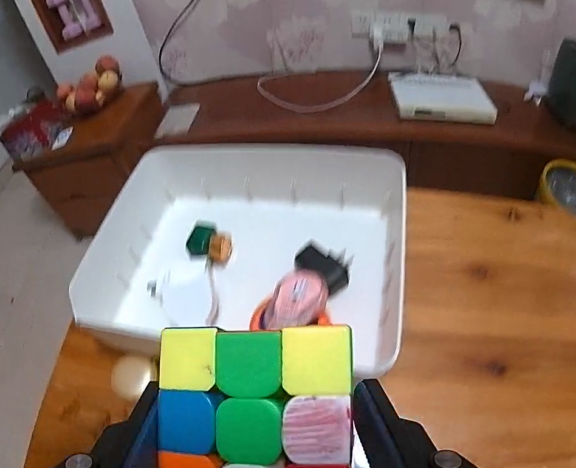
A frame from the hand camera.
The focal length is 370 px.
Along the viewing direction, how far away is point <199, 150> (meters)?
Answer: 0.432 meters
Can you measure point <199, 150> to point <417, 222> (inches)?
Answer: 10.7 inches
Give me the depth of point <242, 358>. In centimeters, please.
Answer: 10.0 centimeters
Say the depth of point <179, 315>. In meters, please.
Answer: 0.345 meters
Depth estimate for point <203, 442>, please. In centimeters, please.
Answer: 9.0 centimeters
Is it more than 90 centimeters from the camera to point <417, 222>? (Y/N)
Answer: N
